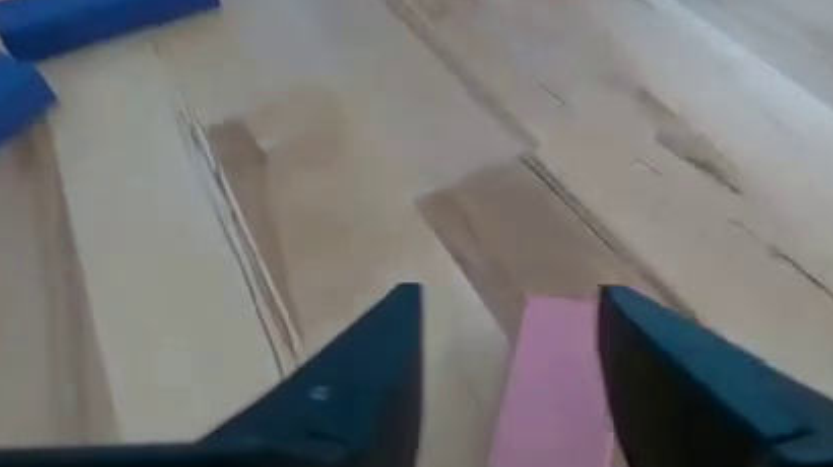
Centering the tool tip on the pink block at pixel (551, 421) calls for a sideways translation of 0.9 cm to the right.
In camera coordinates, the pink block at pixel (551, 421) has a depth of 14.2 cm.
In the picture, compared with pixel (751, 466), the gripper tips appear higher.
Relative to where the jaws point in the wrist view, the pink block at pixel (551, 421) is 4.0 cm down.
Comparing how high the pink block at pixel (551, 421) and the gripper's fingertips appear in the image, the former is lower.
